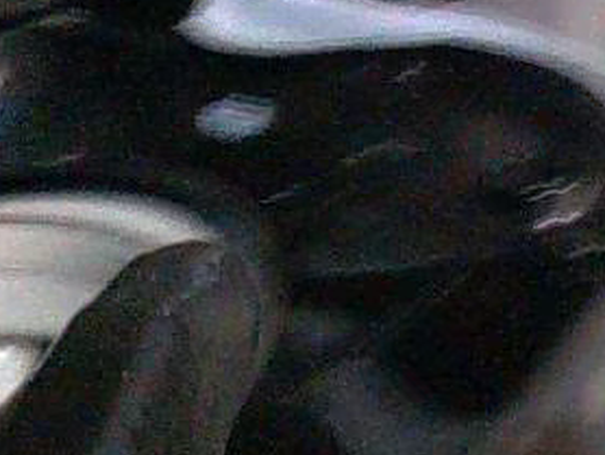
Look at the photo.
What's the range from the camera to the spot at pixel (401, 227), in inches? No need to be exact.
14 inches
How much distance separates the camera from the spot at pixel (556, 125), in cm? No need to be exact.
35 centimetres
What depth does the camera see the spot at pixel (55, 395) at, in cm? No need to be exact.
7 centimetres
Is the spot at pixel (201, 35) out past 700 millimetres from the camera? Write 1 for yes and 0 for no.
0
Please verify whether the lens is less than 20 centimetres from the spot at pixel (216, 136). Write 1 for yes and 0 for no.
0
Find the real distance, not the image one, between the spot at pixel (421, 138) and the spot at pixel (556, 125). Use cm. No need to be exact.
6 centimetres
